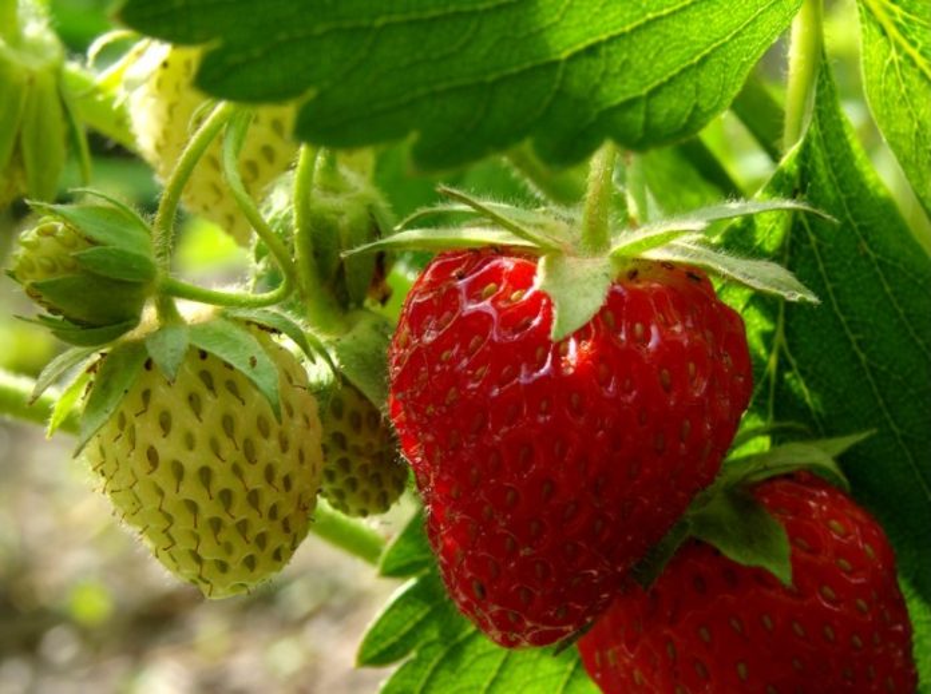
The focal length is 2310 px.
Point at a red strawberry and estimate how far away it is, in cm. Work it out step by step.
Position in the image: (558, 431)
Edges: (467, 615), (641, 262)
Apparent span = sqrt((641 - 467)^2 + (615 - 262)^2) = 394 px
True span: about 3.3 cm
Depth = focal length * true span / apparent span = 2310 * 3.3 / 394 = 19.3 cm
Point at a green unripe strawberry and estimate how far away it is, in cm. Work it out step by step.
Position in the image: (213, 467)
Edges: (181, 365), (253, 585)
Apparent span = sqrt((253 - 181)^2 + (585 - 365)^2) = 231 px
True span: about 2.1 cm
Depth = focal length * true span / apparent span = 2310 * 2.1 / 231 = 21.0 cm
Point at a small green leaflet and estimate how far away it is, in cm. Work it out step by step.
Position in the image: (446, 240)
Edges: (343, 254), (533, 244)
Apparent span = sqrt((533 - 343)^2 + (254 - 244)^2) = 190 px
True span: about 1.7 cm
Depth = focal length * true span / apparent span = 2310 * 1.7 / 190 = 20.7 cm
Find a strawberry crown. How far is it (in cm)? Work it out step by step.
Position in the image: (602, 249)
Edges: (345, 253), (815, 297)
Apparent span = sqrt((815 - 345)^2 + (297 - 253)^2) = 472 px
True span: about 4.0 cm
Depth = focal length * true span / apparent span = 2310 * 4.0 / 472 = 19.6 cm
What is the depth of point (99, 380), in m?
0.204
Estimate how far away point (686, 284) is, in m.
0.197
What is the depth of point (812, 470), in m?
0.216
